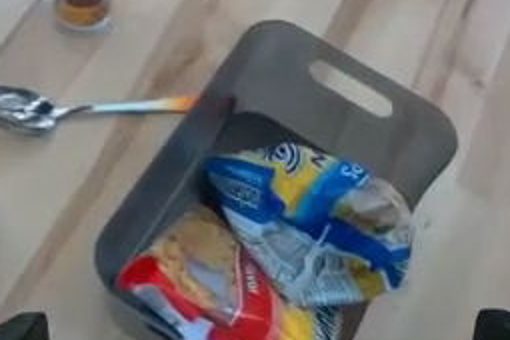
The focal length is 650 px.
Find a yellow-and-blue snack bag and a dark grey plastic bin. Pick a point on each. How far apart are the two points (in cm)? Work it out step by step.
Yellow-and-blue snack bag: pixel (317, 217), depth ≈ 31.0 cm
Dark grey plastic bin: pixel (265, 105), depth ≈ 43.6 cm
Offset in the image plane ≈ 7.8 cm
Depth offset = 43.6 − 31.0 = 12.6 cm
Straight-line distance = √(offset in the image plane² + depth offset²) = √(7.8² + 12.6²) = 14.8 cm
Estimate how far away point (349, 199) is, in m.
0.32
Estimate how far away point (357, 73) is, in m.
0.38
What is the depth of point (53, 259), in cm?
38.6
